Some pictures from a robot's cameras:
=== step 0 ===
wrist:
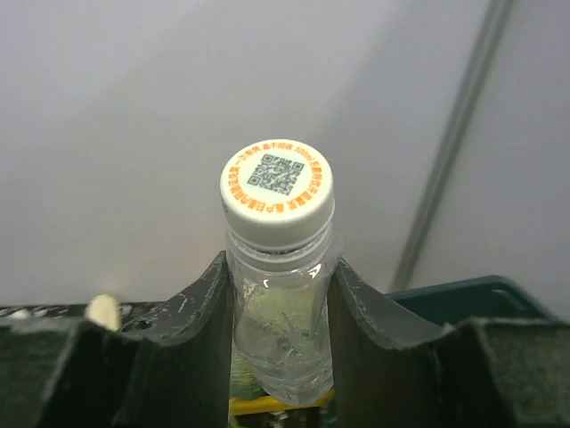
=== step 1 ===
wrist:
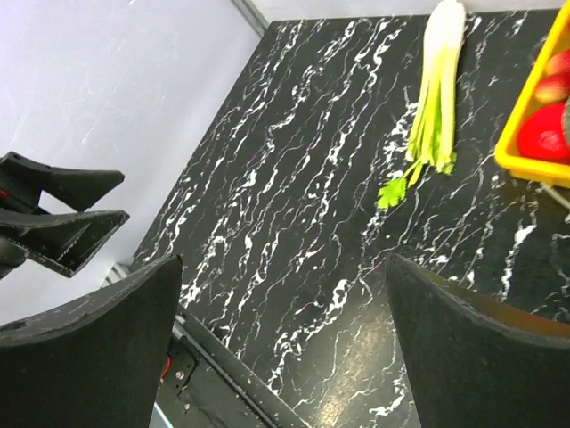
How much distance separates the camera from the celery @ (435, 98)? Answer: 53.3 centimeters, roughly.
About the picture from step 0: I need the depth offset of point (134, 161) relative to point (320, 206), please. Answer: I'd say 50.4 centimeters.
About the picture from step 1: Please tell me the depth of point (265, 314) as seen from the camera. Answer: Around 58.3 centimeters.
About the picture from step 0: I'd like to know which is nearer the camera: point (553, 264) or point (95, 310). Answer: Point (553, 264) is nearer.
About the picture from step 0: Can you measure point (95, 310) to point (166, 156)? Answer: About 37.9 centimeters apart.
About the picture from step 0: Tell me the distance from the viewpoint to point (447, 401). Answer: Approximately 4.1 centimeters.
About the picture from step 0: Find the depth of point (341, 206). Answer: Estimated at 70.7 centimeters.
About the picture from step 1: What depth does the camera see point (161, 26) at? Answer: 76.5 centimeters or so.
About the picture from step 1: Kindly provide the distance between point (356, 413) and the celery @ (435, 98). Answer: My estimate is 46.7 centimeters.
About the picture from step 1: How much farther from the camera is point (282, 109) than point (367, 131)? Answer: 14.6 centimeters more distance.
